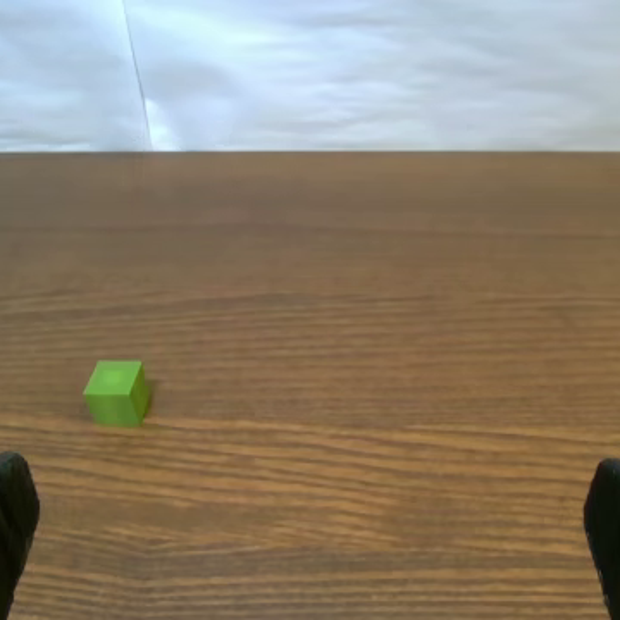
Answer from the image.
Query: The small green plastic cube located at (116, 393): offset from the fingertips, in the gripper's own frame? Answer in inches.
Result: Go 4.3 in left, 4.5 in down and 7.1 in forward.
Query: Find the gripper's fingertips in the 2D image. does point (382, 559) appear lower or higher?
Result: Point (382, 559) is lower in the 2D image.
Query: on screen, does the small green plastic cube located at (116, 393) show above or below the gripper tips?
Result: In the picture, the small green plastic cube located at (116, 393) is above the gripper tips.
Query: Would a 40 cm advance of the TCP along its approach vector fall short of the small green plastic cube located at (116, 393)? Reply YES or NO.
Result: NO
